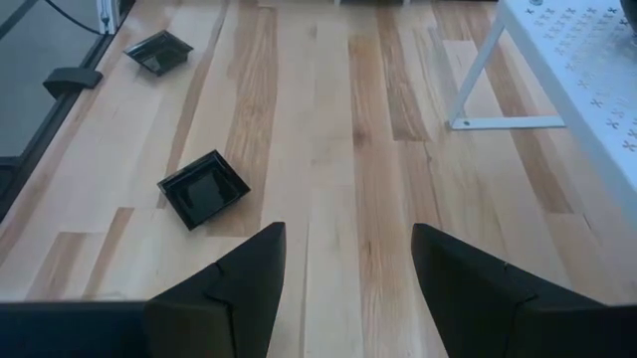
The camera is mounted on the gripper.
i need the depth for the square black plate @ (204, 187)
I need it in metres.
approx. 0.305 metres
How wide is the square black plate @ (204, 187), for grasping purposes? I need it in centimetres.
approx. 6.2 centimetres
